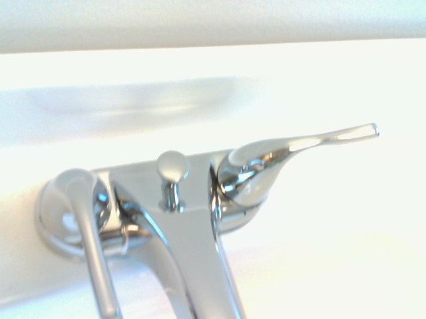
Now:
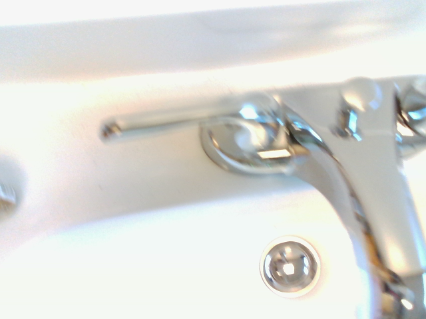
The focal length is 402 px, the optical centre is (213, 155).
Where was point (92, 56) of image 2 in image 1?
out of view
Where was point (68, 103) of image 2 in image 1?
out of view
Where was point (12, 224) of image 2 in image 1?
out of view
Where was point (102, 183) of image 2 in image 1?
out of view
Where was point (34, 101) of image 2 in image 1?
out of view
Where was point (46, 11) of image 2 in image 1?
out of view
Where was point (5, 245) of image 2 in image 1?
out of view
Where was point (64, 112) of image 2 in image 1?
out of view
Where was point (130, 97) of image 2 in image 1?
out of view
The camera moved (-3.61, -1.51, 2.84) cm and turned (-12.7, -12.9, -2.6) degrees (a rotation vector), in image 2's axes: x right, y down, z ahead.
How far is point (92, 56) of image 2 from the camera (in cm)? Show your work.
Same point in image 1: out of view, so can't triangulate
Depth by eye ≈ 35.4 cm
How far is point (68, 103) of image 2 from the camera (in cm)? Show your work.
Same point in image 1: out of view, so can't triangulate
Depth by eye ≈ 37.7 cm
